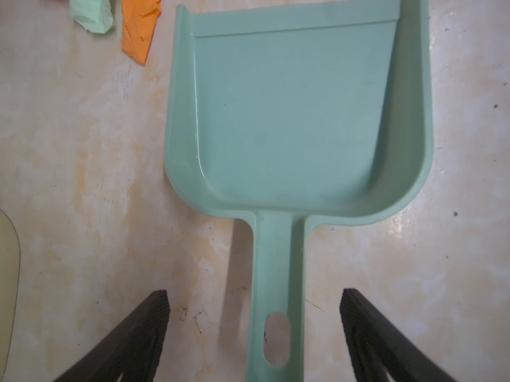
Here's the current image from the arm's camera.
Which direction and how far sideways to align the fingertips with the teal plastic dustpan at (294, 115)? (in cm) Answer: 2.9 to the right
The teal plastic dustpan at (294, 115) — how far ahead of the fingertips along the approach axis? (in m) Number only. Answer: 0.080
